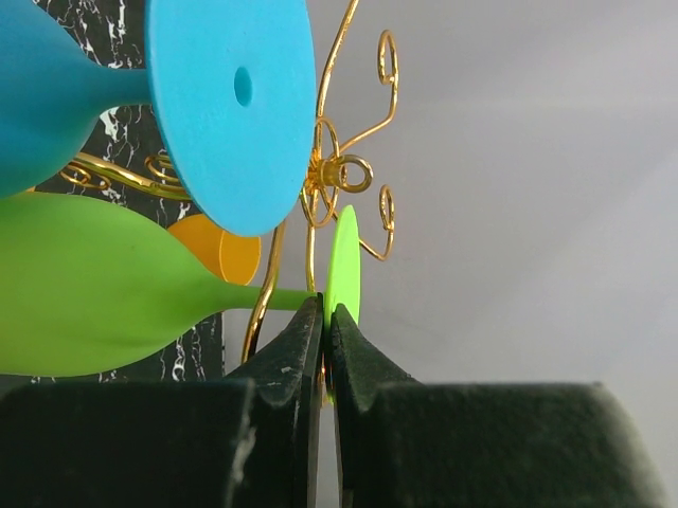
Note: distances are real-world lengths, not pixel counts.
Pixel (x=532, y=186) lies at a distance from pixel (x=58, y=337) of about 59.4 centimeters.
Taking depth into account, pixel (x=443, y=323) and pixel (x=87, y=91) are 60.6 centimeters apart.
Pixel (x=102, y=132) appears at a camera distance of 45.9 centimeters.
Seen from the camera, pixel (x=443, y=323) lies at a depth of 64.3 centimeters.
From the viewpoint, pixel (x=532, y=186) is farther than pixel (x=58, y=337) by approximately 43.6 centimeters.
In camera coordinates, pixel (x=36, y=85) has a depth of 10.4 centimeters.
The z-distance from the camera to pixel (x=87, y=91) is 10.4 centimeters.
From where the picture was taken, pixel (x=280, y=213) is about 11.7 centimeters away.
